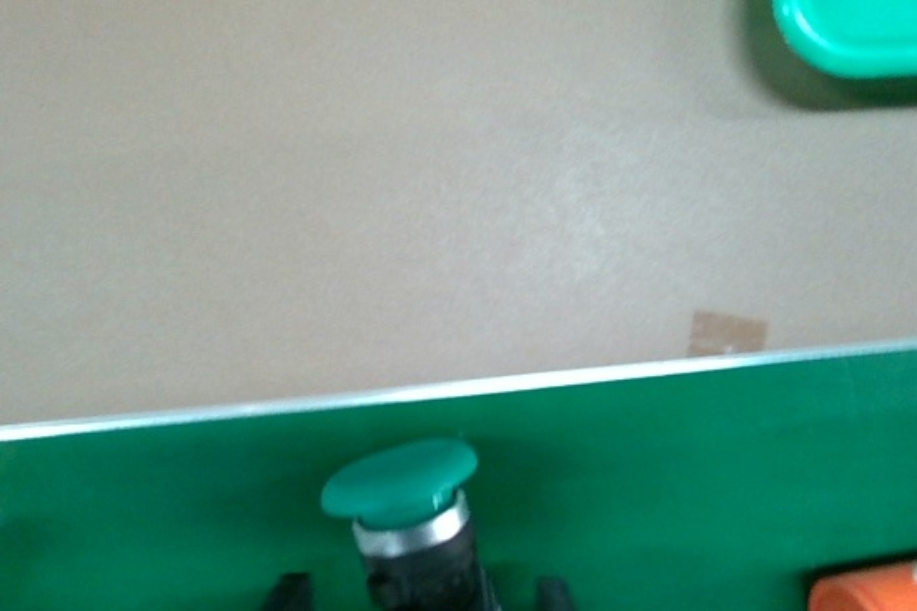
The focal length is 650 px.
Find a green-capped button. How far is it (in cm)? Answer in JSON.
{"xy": [396, 488], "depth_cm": 15.5}
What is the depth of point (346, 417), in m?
0.17
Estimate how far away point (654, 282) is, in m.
0.24
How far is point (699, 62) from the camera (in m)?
0.24
